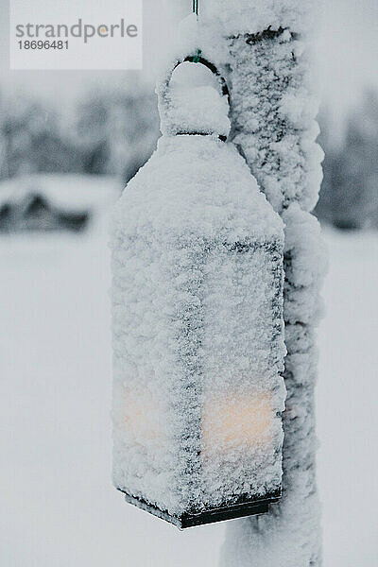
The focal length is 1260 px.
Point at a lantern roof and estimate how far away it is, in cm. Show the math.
Location: (196, 194)
Edges: (126, 188), (271, 207)
Size in pixels = √((271 − 126)² + (207 − 188)²) = 146 px
Physical size ≈ 12.4 cm
Distance from the camera = focal length × physical size ÷ size in pixels = 1260 × 12.4 ÷ 146 = 107.0 cm
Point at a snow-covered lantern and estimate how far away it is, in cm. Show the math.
Location: (198, 322)
Edges: (198, 58), (198, 523)
Size in pixels = 523 − 58 = 465 px
Physical size ≈ 39.4 cm
Distance from the camera = focal length × physical size ÷ size in pixels = 1260 × 39.4 ÷ 465 = 106.8 cm
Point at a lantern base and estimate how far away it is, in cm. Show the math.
Location: (209, 513)
Edges: (128, 502), (279, 498)
Size in pixels = √((279 − 128)² + (502 − 498)²) = 151 px
Physical size ≈ 12.9 cm
Distance from the camera = focal length × physical size ÷ size in pixels = 1260 × 12.9 ÷ 151 = 107.6 cm
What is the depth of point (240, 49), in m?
1.120
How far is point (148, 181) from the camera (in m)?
1.092
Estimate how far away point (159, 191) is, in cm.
107.1
